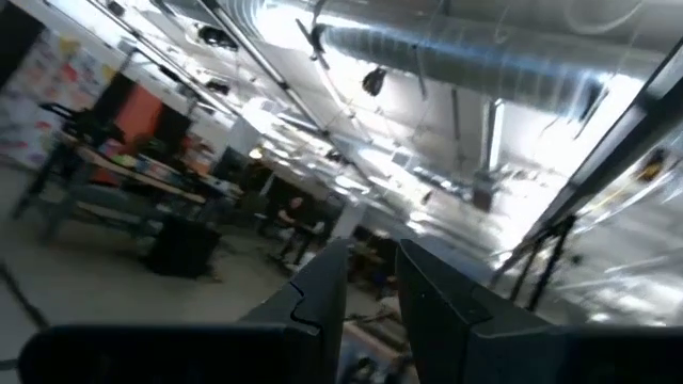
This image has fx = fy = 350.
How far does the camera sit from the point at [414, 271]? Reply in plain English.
It's about 0.08 metres away.
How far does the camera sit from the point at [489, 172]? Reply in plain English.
It's about 4.02 metres away.
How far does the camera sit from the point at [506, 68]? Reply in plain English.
It's about 1.94 metres away.
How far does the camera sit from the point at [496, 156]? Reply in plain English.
It's about 3.62 metres away.
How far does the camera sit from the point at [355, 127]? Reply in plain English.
It's about 4.82 metres away.
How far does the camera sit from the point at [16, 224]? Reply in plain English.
It's about 2.98 metres away.
